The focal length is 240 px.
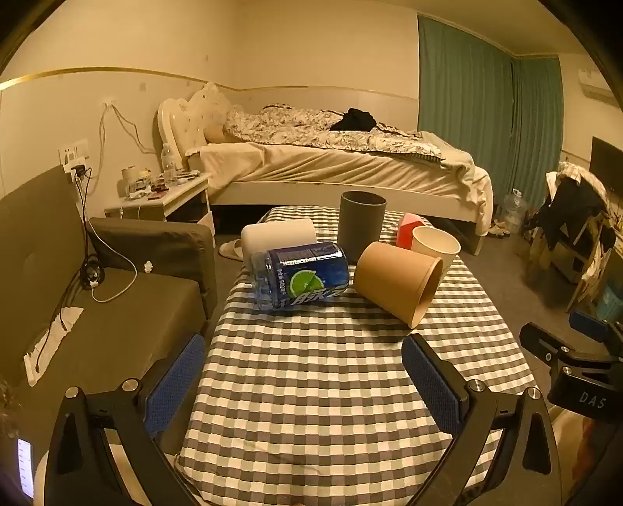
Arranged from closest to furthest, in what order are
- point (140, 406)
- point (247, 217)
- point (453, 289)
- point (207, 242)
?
point (140, 406) < point (453, 289) < point (207, 242) < point (247, 217)

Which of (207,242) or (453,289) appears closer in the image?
(453,289)

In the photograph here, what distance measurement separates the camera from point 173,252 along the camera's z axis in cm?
65.6

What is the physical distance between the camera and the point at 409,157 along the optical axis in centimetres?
114.4

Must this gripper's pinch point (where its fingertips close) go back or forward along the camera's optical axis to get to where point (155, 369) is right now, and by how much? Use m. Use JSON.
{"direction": "back", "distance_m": 0.063}

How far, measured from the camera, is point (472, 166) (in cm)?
109.7

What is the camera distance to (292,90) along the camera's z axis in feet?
7.098

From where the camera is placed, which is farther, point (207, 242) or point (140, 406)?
point (207, 242)

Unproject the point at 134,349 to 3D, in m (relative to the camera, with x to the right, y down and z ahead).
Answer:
(-0.397, 0.195, 0.437)

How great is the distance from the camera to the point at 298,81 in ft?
6.883

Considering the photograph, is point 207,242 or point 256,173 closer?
point 207,242

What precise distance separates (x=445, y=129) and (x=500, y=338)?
3055 millimetres

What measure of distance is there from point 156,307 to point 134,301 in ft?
0.307

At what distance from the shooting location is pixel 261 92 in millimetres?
2182

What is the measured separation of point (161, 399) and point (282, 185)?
129.8 cm

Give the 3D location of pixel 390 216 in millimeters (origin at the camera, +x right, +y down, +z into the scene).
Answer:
(211, -119, 542)

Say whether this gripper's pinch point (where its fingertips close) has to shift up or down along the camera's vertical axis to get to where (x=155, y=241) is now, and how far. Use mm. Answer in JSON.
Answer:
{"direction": "up", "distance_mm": 112}

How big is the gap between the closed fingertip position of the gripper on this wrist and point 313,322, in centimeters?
14.7

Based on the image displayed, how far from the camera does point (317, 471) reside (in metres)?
0.135

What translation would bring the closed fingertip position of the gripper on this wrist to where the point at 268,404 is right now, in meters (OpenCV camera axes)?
(-0.030, 0.087, 0.056)

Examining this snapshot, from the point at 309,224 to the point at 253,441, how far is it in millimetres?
274

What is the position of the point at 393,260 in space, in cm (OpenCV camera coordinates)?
(10.0, -0.6, 25.3)

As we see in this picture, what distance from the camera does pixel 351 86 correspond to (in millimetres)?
2082

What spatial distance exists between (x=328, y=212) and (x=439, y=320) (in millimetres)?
353

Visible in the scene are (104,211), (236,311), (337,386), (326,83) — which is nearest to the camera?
(337,386)

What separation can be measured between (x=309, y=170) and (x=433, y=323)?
3.763 ft

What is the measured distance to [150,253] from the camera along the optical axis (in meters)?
0.666
